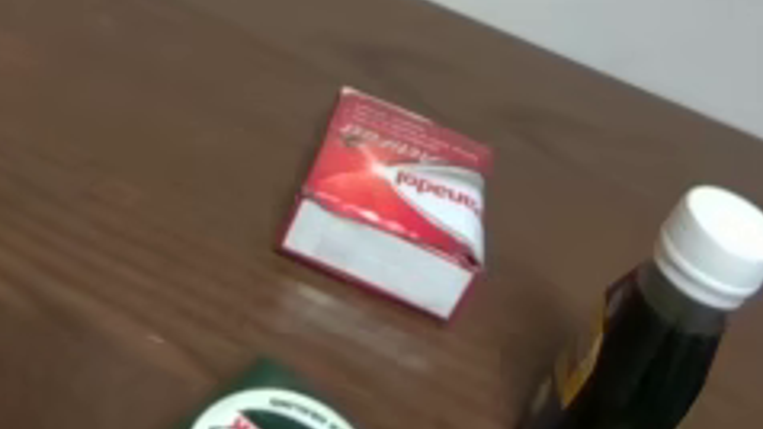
Which would leave less of the scene visible when the robot holds it up to its camera, the white cap at (719,235) or the red box at (392,206)?
1: the red box
2: the white cap
1
If someone claimed the red box at (392,206) is larger than the white cap at (719,235), would they be in error?
1: no
2: yes
1
